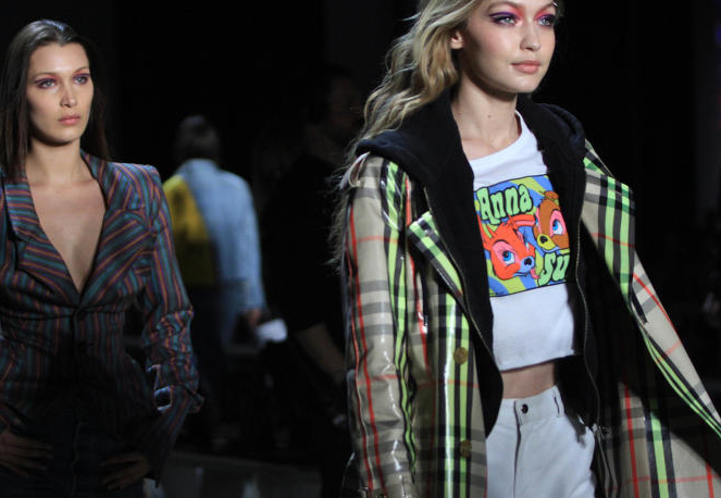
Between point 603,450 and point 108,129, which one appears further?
point 108,129

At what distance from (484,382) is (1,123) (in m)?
1.64

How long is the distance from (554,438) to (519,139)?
51 cm

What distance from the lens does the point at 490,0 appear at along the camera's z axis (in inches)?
187

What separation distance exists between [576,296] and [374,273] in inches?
16.1

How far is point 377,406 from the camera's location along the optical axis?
4.37m

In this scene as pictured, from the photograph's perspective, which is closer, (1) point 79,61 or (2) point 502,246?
(2) point 502,246

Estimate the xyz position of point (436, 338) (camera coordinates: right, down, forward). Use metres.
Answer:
(0.11, 0.12, 4.51)

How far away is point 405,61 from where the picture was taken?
5044 mm

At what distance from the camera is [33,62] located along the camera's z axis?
5874 mm

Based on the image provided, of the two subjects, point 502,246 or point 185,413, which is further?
point 185,413

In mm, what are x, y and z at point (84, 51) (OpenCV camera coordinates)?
(-509, -364, 5976)

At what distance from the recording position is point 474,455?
4.47m

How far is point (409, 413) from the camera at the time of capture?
4515mm

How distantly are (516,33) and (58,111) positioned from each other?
1.35 m

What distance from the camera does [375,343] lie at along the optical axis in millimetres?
4418

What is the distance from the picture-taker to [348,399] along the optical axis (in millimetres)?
4496

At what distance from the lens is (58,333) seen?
19.0 ft

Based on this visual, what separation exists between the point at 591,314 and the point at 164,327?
1411 millimetres

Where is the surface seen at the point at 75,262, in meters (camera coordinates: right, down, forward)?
(-0.52, 0.02, 5.87)

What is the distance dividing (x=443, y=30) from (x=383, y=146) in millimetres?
319
